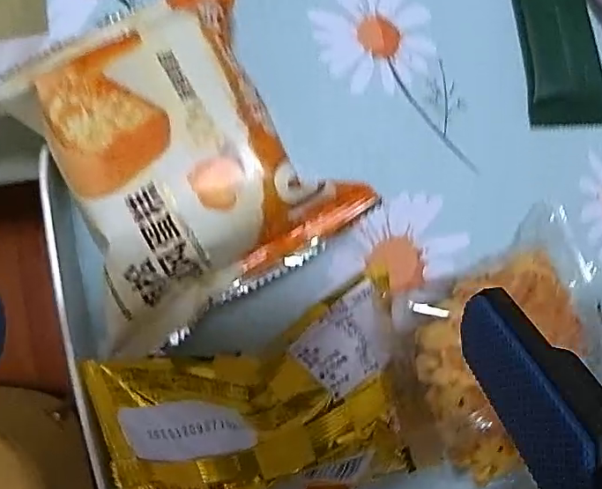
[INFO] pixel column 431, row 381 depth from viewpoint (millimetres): 186
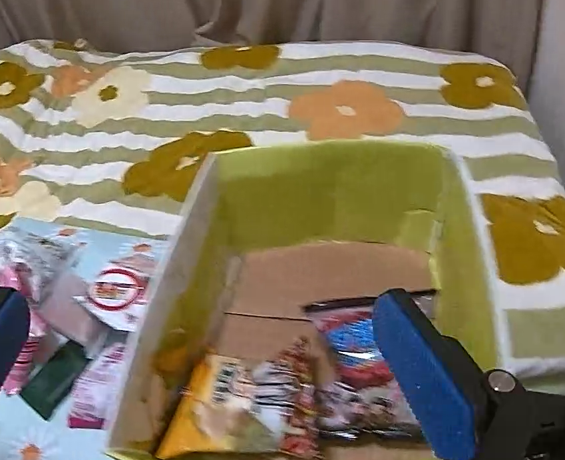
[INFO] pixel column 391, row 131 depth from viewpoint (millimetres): 909
